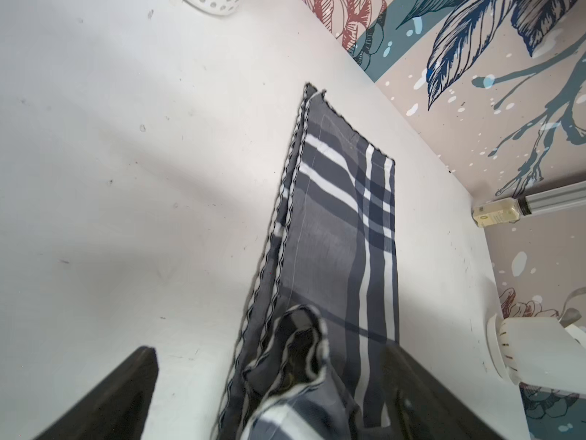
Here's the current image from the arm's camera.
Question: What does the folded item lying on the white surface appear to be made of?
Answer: It appears to be made of woven fabric.

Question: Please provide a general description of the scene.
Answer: A dark cloth lies partly folded on a white surface, with its near end bunched up between two dark gripper fingers. Behind the surface is a wall decorated with leaves and branching plant shapes. A few other objects are partly visible near the edges of the view.

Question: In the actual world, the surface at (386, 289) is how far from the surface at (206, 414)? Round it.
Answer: Around 25 centimetres.

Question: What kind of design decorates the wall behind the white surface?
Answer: Leaves and branching plant shapes

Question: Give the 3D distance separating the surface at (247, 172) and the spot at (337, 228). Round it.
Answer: Around 13 centimetres.

